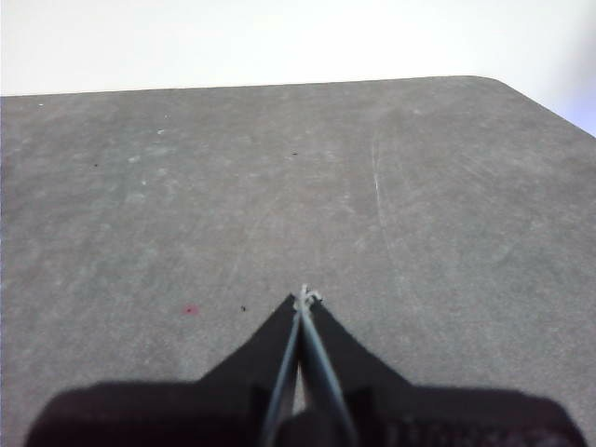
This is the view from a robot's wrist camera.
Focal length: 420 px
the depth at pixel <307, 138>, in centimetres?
53.7 cm.
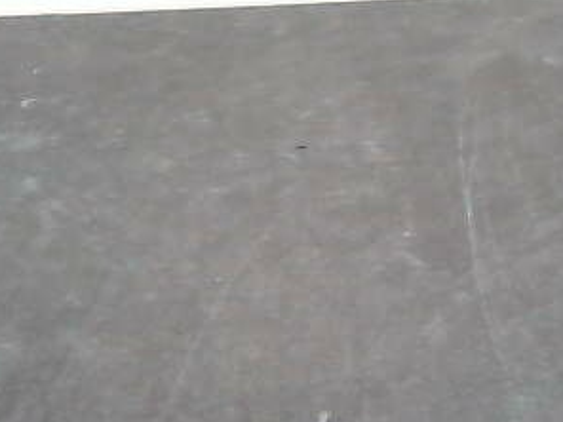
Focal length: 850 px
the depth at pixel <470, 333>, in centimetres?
34.2 cm.
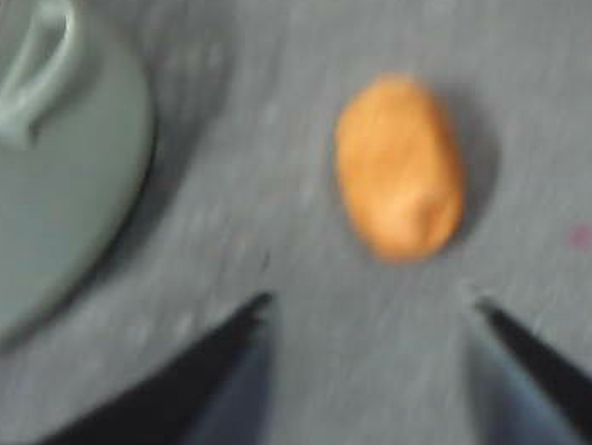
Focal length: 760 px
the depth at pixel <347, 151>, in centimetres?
34.1 cm.
